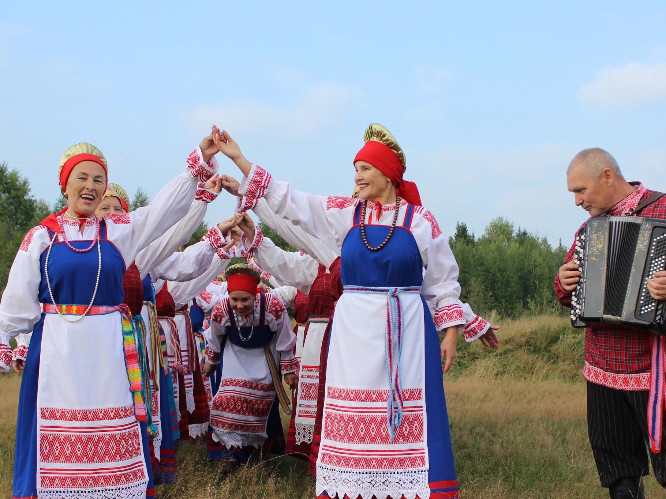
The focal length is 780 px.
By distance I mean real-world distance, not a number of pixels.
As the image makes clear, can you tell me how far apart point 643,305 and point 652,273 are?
0.15m

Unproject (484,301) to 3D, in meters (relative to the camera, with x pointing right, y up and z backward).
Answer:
(3.55, -1.22, -18.20)

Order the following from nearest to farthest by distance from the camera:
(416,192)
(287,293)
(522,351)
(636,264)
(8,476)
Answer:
(636,264) < (416,192) < (8,476) < (287,293) < (522,351)

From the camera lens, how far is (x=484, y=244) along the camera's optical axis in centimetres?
2144

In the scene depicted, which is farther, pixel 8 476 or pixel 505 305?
pixel 505 305

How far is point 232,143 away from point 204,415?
159 inches

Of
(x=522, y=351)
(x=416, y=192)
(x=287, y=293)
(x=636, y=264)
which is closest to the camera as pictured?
(x=636, y=264)

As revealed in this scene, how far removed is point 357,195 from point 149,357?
2222 millimetres

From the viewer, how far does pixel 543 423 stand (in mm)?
7845

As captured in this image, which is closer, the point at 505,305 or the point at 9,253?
the point at 505,305

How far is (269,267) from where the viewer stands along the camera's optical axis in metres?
6.30

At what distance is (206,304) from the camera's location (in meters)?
8.64

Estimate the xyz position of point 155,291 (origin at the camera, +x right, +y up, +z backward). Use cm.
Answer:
(-149, -36, -655)

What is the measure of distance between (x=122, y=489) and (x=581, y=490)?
3014 millimetres

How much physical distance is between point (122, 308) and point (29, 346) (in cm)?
52

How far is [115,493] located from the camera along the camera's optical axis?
3810 mm

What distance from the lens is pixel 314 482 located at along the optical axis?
5700 millimetres

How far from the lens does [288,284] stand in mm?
6638

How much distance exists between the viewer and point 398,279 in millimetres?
4079

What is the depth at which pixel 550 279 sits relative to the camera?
66.3ft

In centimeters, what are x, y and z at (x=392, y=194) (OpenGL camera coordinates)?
(33, 31, -433)

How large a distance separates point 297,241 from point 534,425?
3944 mm
